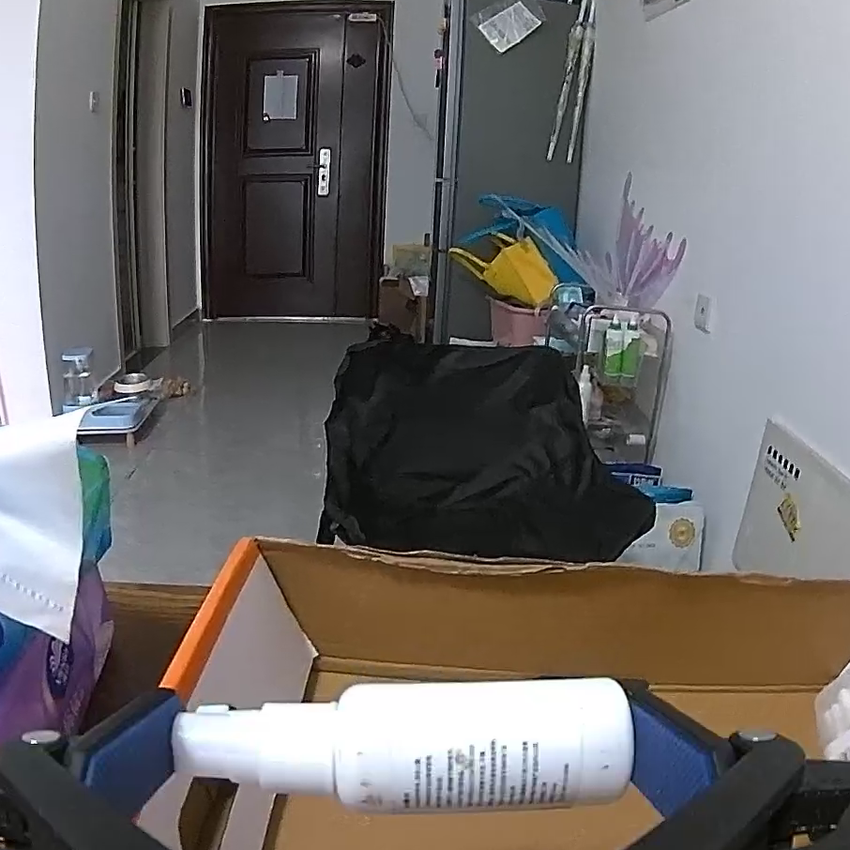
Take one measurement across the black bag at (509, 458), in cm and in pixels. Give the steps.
Actual size ~ 51.7 cm
Opposite edges: (324, 435), (613, 472)
Apparent size = sqrt((613 - 324)**2 + (472 - 435)**2) = 291 px
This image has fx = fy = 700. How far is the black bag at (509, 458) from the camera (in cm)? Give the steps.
Depth = focal length * actual size / apparent size = 700 * 51.7 / 291 = 124.4 cm
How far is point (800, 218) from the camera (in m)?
1.08
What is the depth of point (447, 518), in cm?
130.3
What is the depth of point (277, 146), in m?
3.84
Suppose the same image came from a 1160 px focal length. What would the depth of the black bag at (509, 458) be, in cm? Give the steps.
Depth = focal length * actual size / apparent size = 1160 * 51.7 / 291 = 206.1 cm
